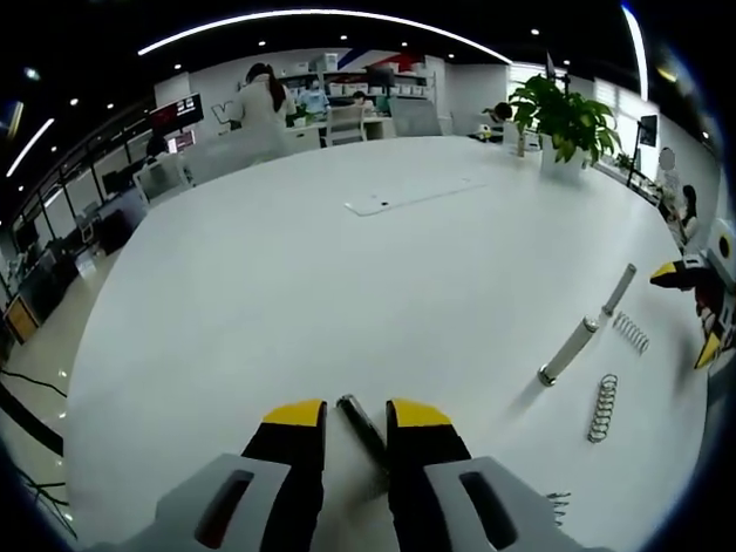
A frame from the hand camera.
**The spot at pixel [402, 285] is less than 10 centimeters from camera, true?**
no

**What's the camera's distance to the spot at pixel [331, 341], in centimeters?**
17.0 centimeters

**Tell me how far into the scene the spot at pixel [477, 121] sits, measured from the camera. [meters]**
1.182 meters

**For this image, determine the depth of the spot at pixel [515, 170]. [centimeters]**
55.7 centimeters

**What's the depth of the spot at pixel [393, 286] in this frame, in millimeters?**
212 millimeters

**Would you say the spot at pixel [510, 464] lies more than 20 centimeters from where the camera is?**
no

